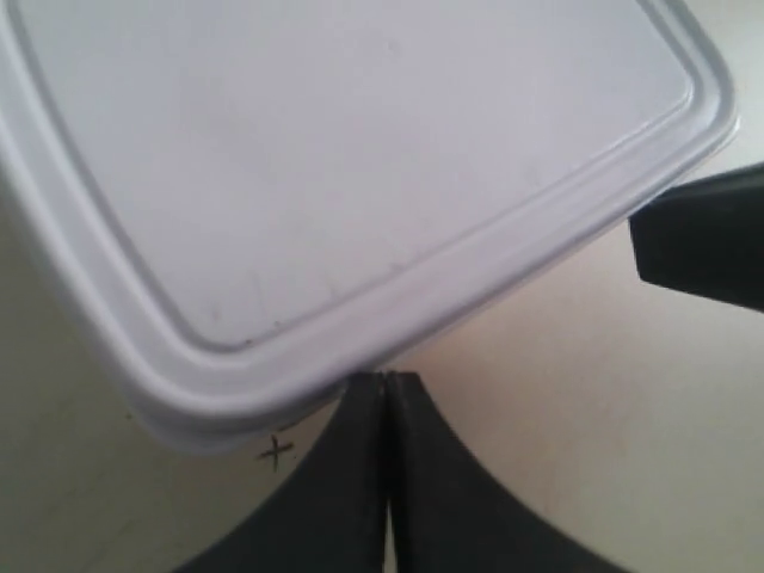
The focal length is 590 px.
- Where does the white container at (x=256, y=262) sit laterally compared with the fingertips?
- 3.0cm left.
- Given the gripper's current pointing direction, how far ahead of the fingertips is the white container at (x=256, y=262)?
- 2.4cm.
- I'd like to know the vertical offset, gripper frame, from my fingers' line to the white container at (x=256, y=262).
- 2.5cm up.
